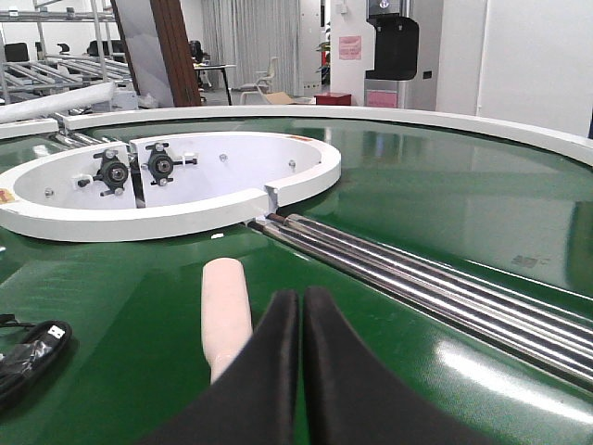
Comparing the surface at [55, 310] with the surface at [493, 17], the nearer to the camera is the surface at [55, 310].
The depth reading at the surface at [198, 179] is 1.166 meters.
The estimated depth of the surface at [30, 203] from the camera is 0.678 meters.
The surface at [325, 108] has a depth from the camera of 1.617 meters.
